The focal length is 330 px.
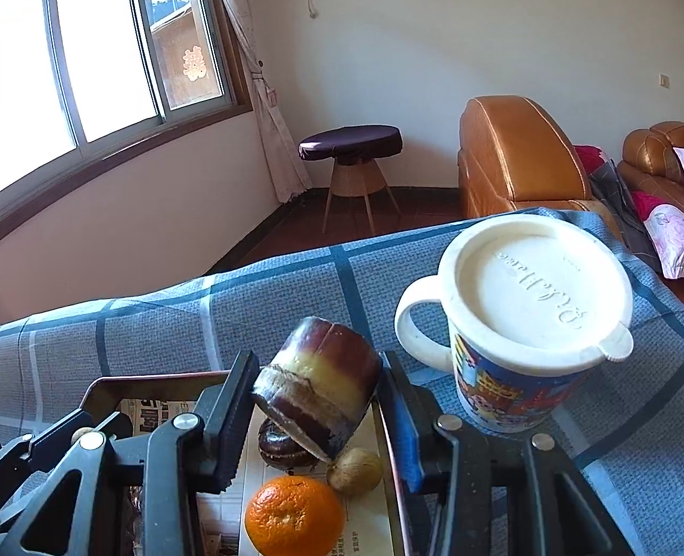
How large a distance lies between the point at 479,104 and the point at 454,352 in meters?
1.182

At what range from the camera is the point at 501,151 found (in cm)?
85.6

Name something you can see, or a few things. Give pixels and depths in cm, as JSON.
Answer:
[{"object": "tray", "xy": [152, 382], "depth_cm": 18.1}]

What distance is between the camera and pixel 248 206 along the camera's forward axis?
202.0 centimetres

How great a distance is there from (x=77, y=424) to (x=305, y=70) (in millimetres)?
2411

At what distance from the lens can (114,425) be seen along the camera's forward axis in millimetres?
126

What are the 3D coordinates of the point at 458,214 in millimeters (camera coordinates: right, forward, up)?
(770, 2017, 410)

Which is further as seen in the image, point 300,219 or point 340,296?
point 300,219

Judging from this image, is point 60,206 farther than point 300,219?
No

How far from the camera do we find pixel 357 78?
6.336ft

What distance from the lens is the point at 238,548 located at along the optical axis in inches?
4.89

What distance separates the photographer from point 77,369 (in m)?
0.208

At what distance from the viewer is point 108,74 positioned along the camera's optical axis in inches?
40.18

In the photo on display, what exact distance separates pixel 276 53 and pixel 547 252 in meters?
2.452

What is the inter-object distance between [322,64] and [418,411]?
238.7cm

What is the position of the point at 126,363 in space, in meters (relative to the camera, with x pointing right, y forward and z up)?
(-0.169, 0.211, -0.069)

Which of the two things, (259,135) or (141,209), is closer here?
(141,209)

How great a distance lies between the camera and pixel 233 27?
5.133ft
